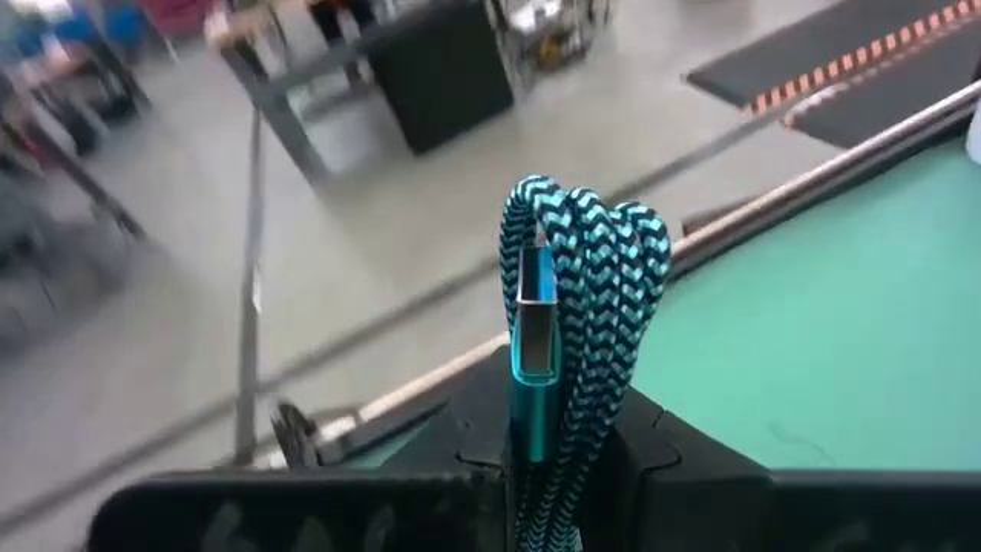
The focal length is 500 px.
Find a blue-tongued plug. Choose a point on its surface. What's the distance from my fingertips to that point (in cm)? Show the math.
Where the fingertips would meet: pixel (540, 367), depth: about 11.0 cm
Blue-tongued plug: pixel (537, 347), depth: about 6.7 cm
Forward = object depth - fingertip depth = 6.7 - 11.0 = -4.3 cm
Right of the fingertips: about -0.4 cm
Down from the fingertips: about -1.0 cm
Total distance = sqrt(forward^2 + right^2 + down^2) = sqrt((-4.3)^2 + (-0.4)^2 + (-1.0)^2) = 4.4 cm
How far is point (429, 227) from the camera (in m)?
2.11
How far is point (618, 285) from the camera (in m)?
0.07
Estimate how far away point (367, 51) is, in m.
2.25
